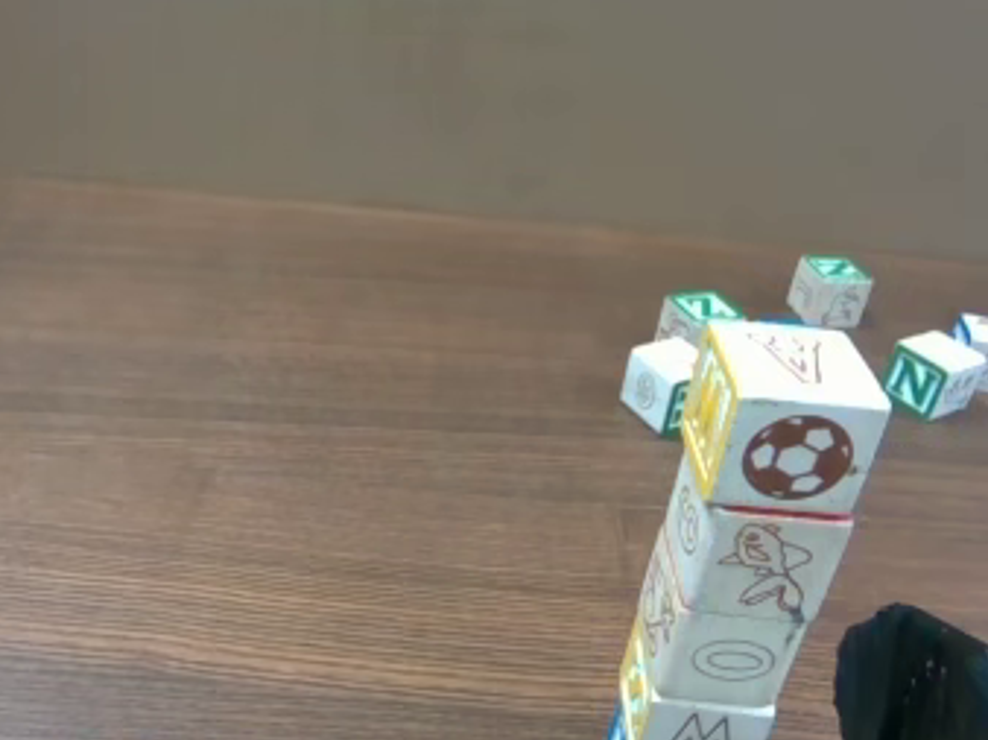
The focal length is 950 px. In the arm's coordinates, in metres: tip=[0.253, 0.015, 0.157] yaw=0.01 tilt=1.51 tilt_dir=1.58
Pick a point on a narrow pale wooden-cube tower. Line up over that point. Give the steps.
Narrow pale wooden-cube tower: at (784, 405)
Spot straight below the gripper: below the image
Error right in the image ≈ 0.077 m
Error up in the image ≈ 0.088 m
Image right, in the arm's axes = (cos(yaw), sin(yaw)) = (cos(0.01), sin(0.01)) = (1.000, 0.010)
Image up, in the arm's axes = (-sin(yaw), cos(yaw)) = (-0.010, 1.000)
Move = error right · image right + error up · image up = 0.077 · (1.000, 0.010) + 0.088 · (-0.010, 1.000) = (0.076, 0.089) m
New position = tip + move = (0.253, 0.015) + (0.076, 0.089) = (0.329, 0.104) m
Length of the move = √(0.076² + 0.089²) = 0.117 m
Lined up to begin with (within 0.02 m)? 0.117 ≥ 0.02, so no
